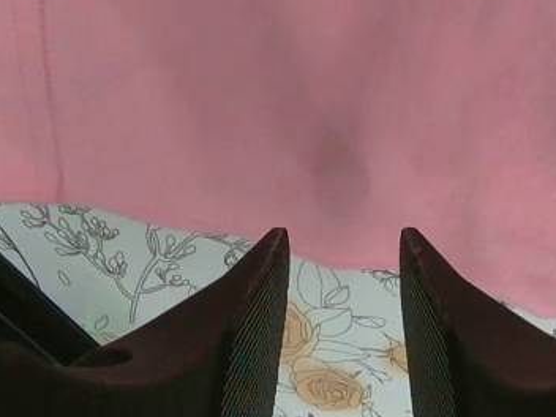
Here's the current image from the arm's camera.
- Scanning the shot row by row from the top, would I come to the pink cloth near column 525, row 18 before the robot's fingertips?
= yes
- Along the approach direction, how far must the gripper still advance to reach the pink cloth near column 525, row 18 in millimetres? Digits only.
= 33
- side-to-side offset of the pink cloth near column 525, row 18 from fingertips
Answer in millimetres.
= right 41
